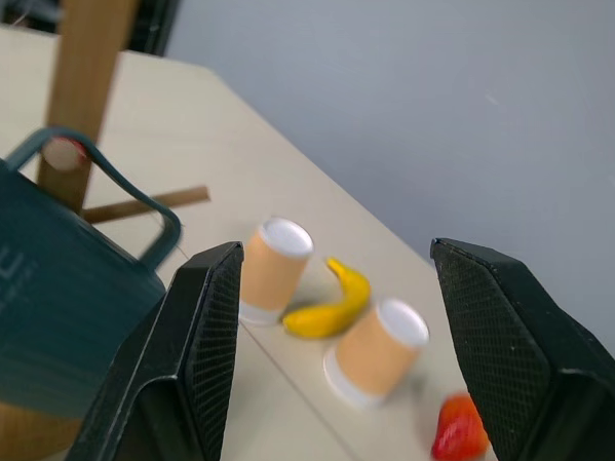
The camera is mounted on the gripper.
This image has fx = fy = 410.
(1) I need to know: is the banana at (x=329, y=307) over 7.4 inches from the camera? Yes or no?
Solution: yes
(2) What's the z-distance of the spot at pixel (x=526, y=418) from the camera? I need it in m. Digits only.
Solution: 0.063
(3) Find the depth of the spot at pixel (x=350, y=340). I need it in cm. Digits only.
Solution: 34.9
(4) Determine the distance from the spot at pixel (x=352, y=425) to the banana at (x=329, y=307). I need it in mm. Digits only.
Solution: 110
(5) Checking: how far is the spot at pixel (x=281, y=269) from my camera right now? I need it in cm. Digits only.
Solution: 34.6
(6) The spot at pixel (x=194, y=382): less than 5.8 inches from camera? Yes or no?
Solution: yes
